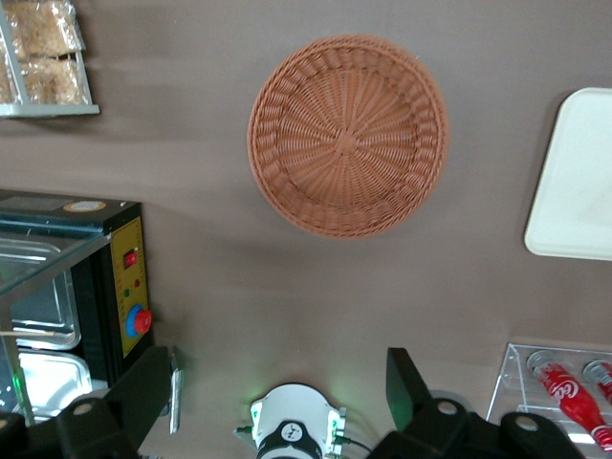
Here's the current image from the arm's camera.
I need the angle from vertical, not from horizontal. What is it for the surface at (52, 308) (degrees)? 85 deg
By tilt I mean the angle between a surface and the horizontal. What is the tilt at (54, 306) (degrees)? 6 deg
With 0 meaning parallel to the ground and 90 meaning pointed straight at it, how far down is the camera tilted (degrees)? 71 deg
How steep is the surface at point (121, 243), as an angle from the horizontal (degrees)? 89 deg
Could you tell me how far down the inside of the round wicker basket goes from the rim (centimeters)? 4.9 centimeters
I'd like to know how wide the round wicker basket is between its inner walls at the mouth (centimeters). 27.7 centimeters
